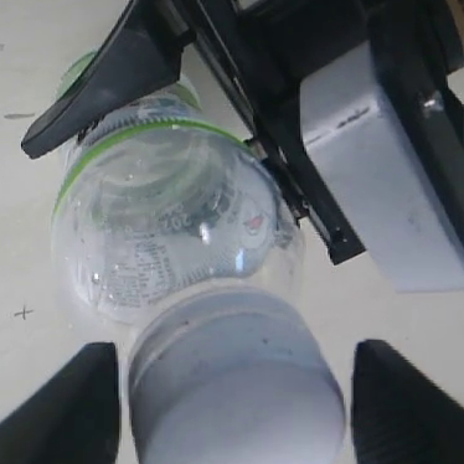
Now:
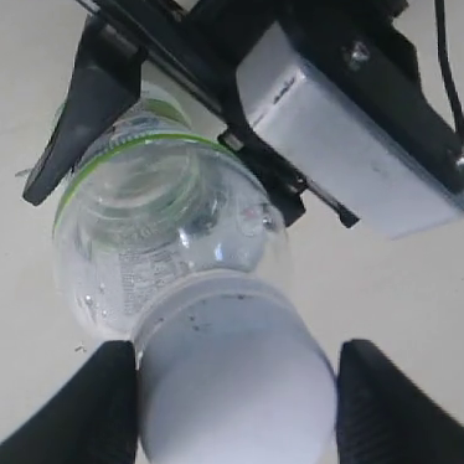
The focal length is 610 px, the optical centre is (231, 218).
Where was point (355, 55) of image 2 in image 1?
[431, 103]
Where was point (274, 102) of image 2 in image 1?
[338, 126]
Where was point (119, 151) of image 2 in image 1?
[149, 130]
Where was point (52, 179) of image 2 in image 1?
[59, 136]
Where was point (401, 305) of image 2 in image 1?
[343, 348]
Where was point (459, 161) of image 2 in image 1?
out of view
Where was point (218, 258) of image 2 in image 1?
[239, 269]
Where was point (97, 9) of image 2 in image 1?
out of view
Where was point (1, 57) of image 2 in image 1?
out of view
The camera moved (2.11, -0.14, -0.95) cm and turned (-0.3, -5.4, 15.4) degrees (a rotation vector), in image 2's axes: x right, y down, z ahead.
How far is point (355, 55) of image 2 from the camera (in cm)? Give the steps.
In image 1: (431, 103)
Lens distortion: small
Without the rotation = (431, 103) rotated by (0.3, 5.4, -15.4) degrees = (456, 37)
Shift in x = 456 - 355 = 101 px
Pixels from centre = 456 - 231 = 225 px
Depth = (focal length * move right - pixels from centre * move ahead) / shift = (610 * 2.11 - 225 * (-0.95)) / 101 = (1287.1 - (-213.75)) / 101 = 1500.85 / 101 = 14.9 cm
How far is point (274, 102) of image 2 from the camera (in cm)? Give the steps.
In image 1: (338, 126)
Lens distortion: small
Without the rotation = (338, 126) rotated by (0.3, 5.4, -15.4) degrees = (368, 88)
Shift in x = 368 - 274 = 94 px
Pixels from centre = 368 - 231 = 137 px
Depth = (focal length * move right - pixels from centre * move ahead) / shift = (610 * 2.11 - 137 * (-0.95)) / 94 = (1287.1 - (-130.15)) / 94 = 1417.25 / 94 = 15.1 cm
